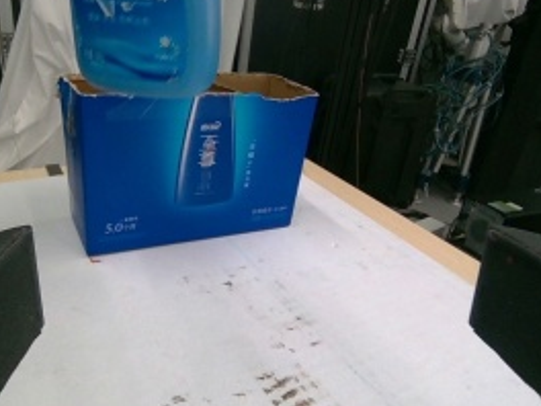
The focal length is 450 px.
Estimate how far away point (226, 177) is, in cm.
47.4
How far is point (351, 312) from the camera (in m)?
0.41
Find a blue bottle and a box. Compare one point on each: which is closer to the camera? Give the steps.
Blue bottle: pixel (146, 11), depth: about 22.1 cm
Box: pixel (187, 165), depth: about 44.9 cm
Comparison: 22.1 < 44.9
Answer: blue bottle
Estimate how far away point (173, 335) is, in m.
0.36
